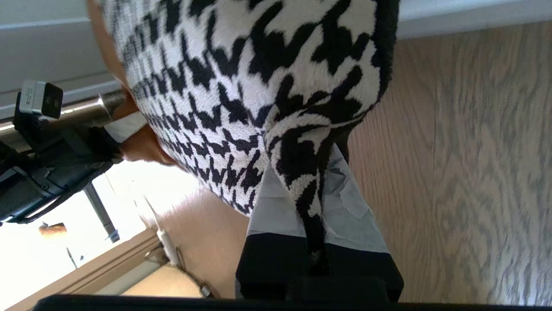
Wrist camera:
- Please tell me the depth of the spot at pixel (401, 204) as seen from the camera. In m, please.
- Somewhere near 0.340 meters.
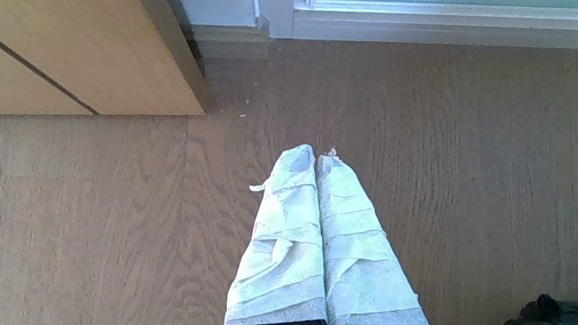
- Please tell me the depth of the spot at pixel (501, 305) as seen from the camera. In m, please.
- Somewhere near 0.642 meters.
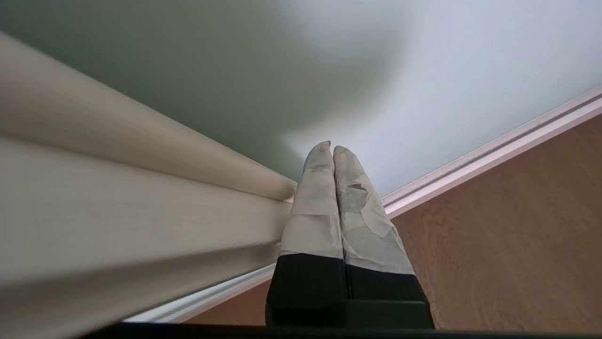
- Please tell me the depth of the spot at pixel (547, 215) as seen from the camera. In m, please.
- Somewhere near 0.728 meters.
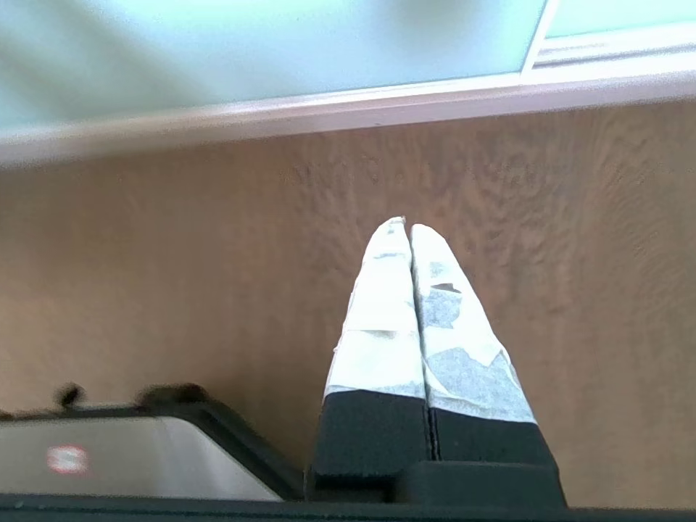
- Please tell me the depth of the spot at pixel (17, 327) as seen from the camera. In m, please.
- Somewhere near 0.742 meters.
